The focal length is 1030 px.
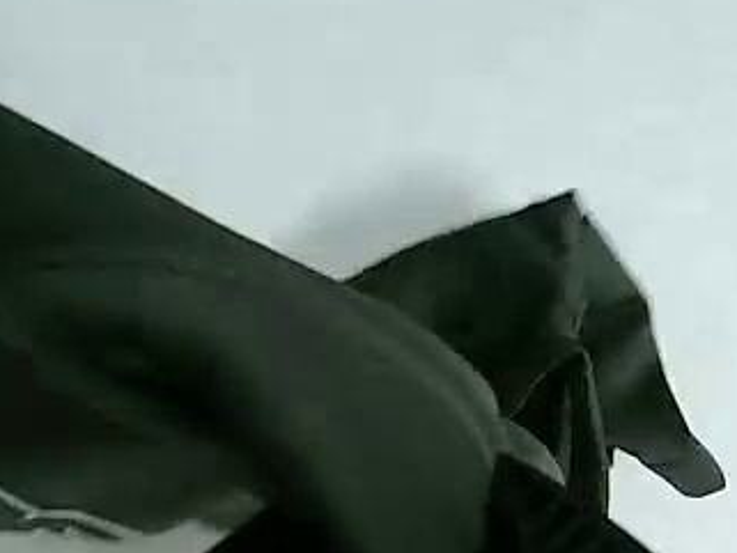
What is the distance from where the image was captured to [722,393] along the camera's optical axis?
1.093 feet

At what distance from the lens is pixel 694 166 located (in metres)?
0.37

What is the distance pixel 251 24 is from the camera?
359 mm

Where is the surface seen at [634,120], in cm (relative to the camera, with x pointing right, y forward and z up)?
(9.7, 37.3, 5.7)

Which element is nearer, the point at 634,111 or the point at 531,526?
the point at 531,526

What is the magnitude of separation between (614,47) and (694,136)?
4.5 cm

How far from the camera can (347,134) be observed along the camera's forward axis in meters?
0.35

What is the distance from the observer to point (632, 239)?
35.2 centimetres

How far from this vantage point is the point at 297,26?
0.36 m

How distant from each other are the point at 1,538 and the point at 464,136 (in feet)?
0.62

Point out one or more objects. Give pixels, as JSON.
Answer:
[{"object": "black shirt", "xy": [200, 382]}]

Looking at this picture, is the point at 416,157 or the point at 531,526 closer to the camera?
the point at 531,526

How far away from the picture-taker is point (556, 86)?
372mm

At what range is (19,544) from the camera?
28.1 cm

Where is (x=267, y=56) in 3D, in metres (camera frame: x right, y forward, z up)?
(-0.033, 0.356, 0.073)

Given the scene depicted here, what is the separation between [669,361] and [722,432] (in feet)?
0.10

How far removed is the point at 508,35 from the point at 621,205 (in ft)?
0.25
